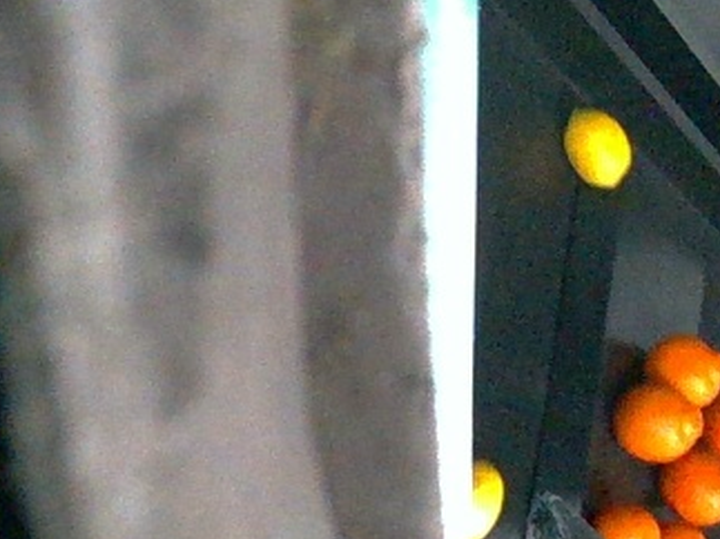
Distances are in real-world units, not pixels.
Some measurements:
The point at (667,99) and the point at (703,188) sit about 167 mm from each other.
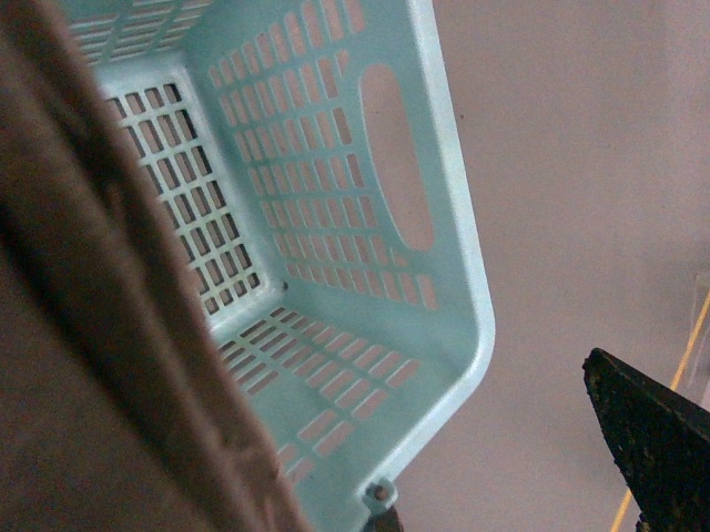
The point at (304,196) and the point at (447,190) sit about 113 mm from each other.
